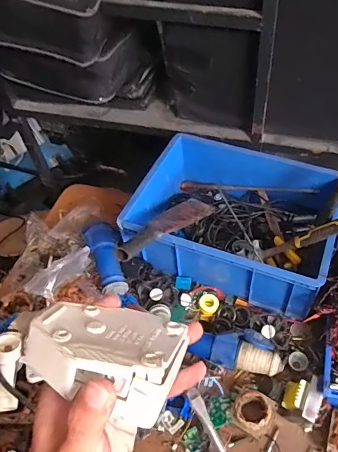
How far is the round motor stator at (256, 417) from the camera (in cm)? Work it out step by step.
Edge pixels: (255, 390), (255, 437)
True size ≈ 9.6 cm
Apparent size = 437 - 390 = 47 px
Focal length ≈ 390 px
Depth = focal length * true size / apparent size = 390 * 9.6 / 47 = 79.7 cm
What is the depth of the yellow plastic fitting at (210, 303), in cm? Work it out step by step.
Edge pixels: (209, 293), (209, 315)
True size ≈ 5.3 cm
Apparent size = 315 - 293 = 22 px
Depth = focal length * true size / apparent size = 390 * 5.3 / 22 = 94.0 cm
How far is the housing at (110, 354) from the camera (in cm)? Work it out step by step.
Edge pixels: (28, 328), (174, 383)
True size ≈ 9.7 cm
Apparent size = sqrt((174 - 28)^2 + (383 - 328)^2) = 156 px
Depth = focal length * true size / apparent size = 390 * 9.7 / 156 = 24.2 cm
